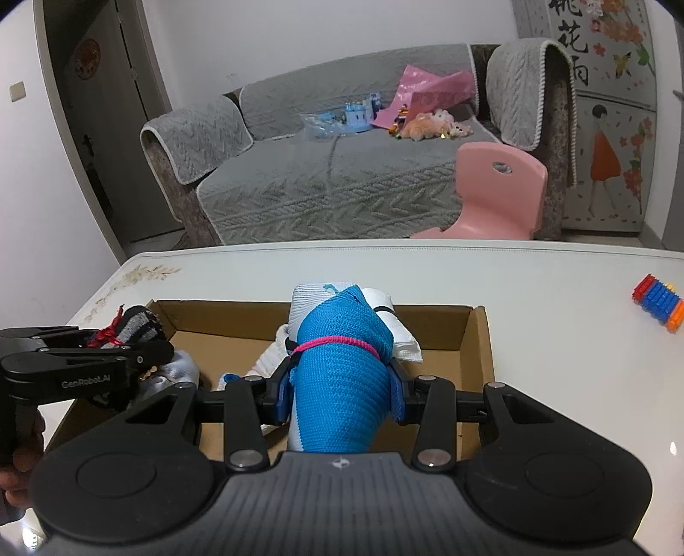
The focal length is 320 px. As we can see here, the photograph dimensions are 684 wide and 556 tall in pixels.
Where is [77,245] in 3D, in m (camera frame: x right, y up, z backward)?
(-1.223, 0.221, -1.097)

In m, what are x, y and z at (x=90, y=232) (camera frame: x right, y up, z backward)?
(-1.192, 0.288, -1.159)

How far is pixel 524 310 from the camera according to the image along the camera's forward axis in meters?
0.25

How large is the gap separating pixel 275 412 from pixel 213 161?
55.55 inches

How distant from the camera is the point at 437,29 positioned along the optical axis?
102.0cm

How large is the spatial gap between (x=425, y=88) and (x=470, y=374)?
1.07 metres

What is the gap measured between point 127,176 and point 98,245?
0.88m

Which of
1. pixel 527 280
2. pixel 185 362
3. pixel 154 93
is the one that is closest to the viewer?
pixel 185 362

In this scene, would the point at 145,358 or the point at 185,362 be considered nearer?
the point at 145,358

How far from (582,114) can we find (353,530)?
49.23 inches

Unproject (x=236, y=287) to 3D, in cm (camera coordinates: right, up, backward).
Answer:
(-12.8, 0.7, -38.0)

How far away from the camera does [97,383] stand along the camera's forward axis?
0.14 metres

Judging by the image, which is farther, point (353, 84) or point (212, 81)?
point (212, 81)

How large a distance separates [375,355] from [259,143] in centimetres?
159.3

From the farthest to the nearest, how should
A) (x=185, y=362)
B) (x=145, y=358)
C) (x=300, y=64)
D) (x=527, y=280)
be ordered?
(x=300, y=64) → (x=527, y=280) → (x=185, y=362) → (x=145, y=358)

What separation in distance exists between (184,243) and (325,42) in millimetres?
1390

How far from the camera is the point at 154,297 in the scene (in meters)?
0.41

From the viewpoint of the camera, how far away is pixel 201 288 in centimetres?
39.7

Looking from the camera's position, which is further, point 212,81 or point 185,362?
point 212,81

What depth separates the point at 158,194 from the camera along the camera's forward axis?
1861mm

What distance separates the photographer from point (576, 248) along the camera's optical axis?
29.5 cm

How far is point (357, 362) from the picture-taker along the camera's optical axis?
0.11m

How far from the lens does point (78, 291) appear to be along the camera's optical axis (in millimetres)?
1122
